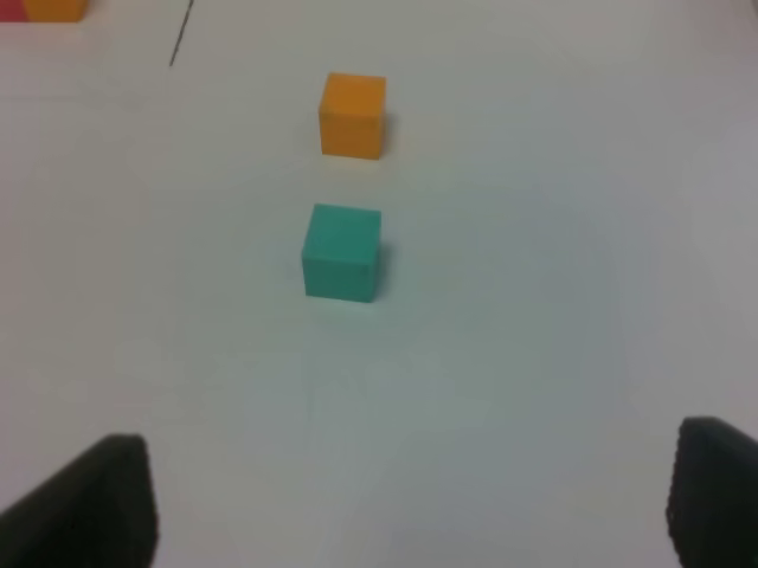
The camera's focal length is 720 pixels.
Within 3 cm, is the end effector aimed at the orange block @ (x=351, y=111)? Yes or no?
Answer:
Yes
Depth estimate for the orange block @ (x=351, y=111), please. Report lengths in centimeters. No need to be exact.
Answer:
48 cm
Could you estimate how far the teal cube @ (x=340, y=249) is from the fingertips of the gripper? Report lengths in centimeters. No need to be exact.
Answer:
29 cm
